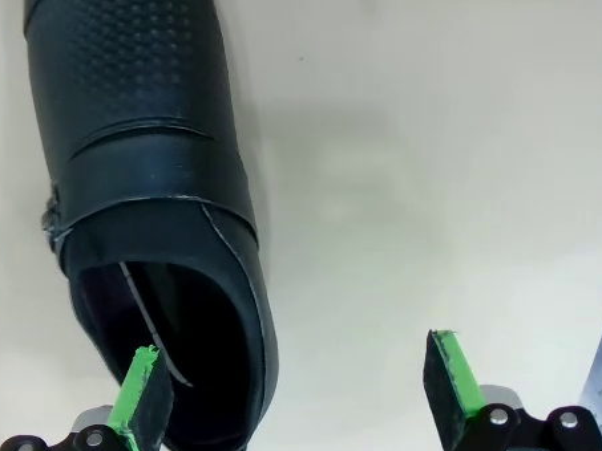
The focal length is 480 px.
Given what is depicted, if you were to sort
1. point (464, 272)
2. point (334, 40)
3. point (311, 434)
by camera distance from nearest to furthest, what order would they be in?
point (334, 40) → point (464, 272) → point (311, 434)

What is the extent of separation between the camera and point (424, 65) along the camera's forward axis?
22.3cm

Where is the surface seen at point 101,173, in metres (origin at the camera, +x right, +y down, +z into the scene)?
(-0.061, -0.016, 0.139)

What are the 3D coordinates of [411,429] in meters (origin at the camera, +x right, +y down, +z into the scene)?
(0.082, 0.147, 0.322)

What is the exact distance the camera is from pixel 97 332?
0.164 m

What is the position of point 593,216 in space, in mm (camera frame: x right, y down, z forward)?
(189, -4, 271)

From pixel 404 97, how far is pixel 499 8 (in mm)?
71

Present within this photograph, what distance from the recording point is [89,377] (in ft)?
0.902

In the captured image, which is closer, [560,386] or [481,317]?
[481,317]

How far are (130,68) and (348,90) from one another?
0.369 ft

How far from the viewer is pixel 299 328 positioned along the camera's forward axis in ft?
0.900

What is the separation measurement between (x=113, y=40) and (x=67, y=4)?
3.0 cm

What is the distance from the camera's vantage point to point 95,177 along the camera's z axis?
0.139 m

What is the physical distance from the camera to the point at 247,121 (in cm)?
22.4

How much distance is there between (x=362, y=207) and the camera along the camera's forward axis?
249mm

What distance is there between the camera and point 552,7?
217 millimetres

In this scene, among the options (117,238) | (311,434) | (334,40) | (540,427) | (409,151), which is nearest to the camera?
(540,427)

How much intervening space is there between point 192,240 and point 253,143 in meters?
0.102

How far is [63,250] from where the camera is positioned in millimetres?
146

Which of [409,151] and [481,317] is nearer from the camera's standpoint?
[409,151]

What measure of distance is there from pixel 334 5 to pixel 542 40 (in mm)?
116

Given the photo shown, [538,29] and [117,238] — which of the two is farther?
[538,29]

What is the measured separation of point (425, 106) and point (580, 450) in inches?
7.15
